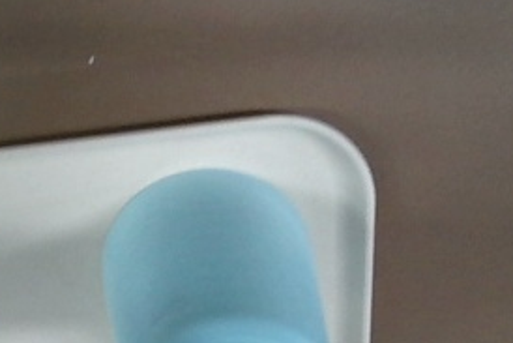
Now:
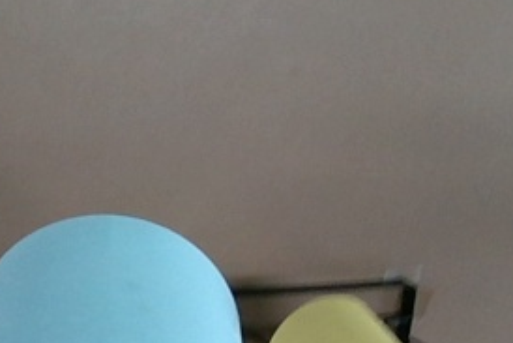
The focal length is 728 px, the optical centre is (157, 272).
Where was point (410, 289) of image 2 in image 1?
out of view
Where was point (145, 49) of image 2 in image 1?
out of view
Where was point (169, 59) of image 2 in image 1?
out of view
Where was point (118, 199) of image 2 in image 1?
out of view
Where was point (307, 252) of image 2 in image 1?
out of view
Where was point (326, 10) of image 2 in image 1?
out of view
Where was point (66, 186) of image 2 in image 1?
out of view
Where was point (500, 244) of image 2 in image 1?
out of view
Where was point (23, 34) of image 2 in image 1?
out of view
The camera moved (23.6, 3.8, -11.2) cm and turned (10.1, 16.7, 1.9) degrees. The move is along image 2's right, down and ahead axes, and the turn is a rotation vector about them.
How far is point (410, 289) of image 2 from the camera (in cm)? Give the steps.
Match in image 1: out of view, so can't triangulate
Depth by eye ≈ 54.1 cm
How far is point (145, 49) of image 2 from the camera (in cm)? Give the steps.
Match in image 1: out of view, so can't triangulate
Depth by eye ≈ 42.7 cm
